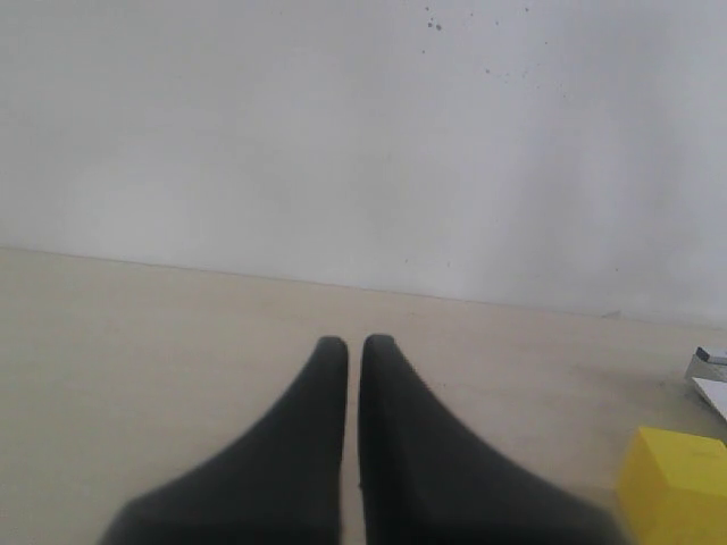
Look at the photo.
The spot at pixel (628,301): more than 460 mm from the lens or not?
yes
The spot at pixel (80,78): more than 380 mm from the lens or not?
yes
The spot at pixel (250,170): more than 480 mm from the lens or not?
yes
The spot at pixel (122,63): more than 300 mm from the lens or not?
yes
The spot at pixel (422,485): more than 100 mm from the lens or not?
no
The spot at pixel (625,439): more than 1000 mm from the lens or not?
no
